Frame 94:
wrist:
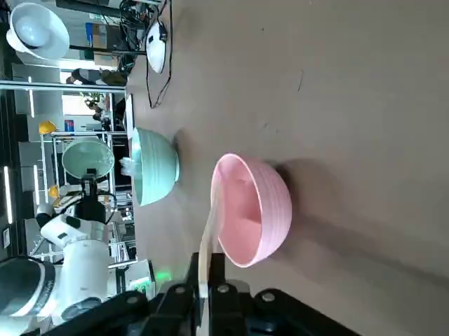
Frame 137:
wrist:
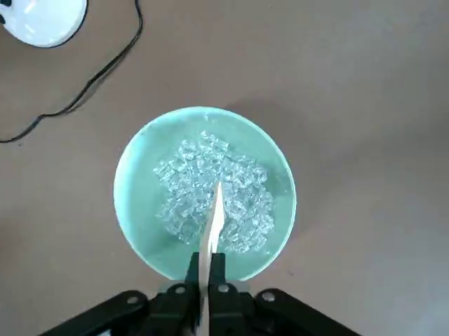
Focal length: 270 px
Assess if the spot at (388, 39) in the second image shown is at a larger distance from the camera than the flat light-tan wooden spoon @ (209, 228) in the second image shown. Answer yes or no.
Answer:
Yes.
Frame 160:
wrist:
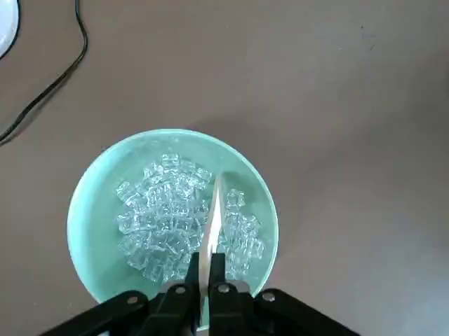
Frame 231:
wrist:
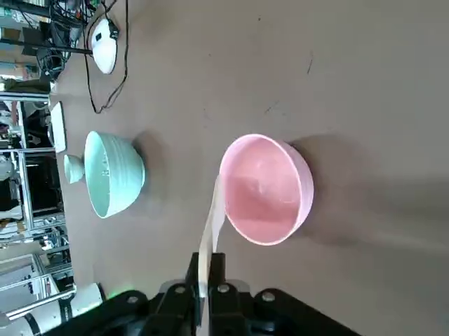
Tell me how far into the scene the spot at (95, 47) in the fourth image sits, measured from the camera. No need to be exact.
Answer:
0.71 m.
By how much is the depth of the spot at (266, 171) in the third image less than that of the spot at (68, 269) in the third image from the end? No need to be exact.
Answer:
0.09 m.
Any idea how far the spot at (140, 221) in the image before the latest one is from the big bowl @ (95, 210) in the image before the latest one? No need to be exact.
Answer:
0.05 m.
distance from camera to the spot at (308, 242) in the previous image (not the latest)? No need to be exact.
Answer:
0.36 m.
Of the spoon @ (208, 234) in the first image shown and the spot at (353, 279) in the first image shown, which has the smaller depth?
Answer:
The spoon @ (208, 234) in the first image shown.
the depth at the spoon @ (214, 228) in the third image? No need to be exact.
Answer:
0.16 m.
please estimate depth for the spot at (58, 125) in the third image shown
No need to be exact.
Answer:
0.34 m.
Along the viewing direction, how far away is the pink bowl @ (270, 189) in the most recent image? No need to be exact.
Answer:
0.33 m.
